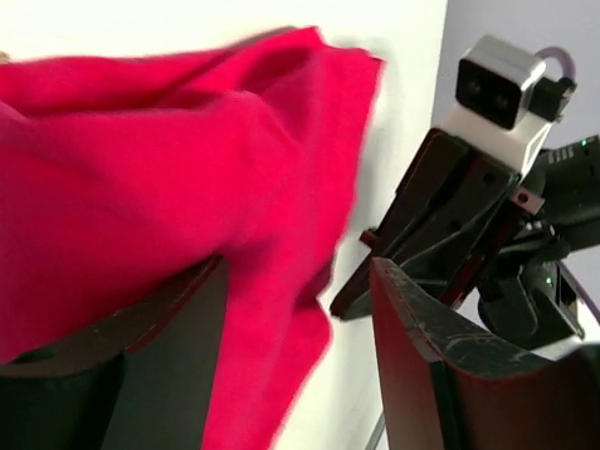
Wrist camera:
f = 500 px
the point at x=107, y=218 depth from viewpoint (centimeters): 11.8
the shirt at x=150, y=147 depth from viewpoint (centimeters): 12.2
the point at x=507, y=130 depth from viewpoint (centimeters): 28.6
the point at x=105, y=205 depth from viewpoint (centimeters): 11.6
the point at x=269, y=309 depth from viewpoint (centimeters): 20.2
